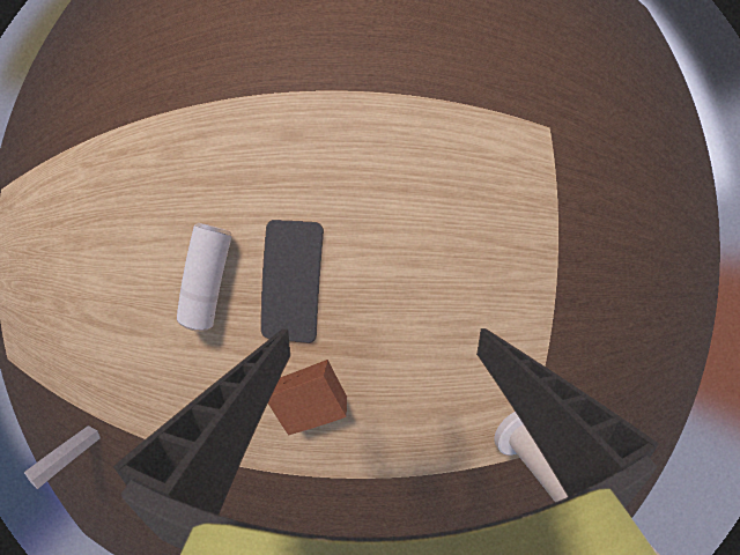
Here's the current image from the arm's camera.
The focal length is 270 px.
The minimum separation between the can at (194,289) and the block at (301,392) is 11 cm.
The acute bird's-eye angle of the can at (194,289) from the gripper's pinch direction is 74°.
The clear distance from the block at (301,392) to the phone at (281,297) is 3 cm.
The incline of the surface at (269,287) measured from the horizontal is 0°.
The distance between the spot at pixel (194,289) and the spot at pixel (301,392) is 18 cm.
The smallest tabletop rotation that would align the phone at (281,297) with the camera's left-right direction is 85°.
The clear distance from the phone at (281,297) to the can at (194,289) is 4 cm.
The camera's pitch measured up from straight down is 5°.
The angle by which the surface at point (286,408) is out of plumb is 90°.
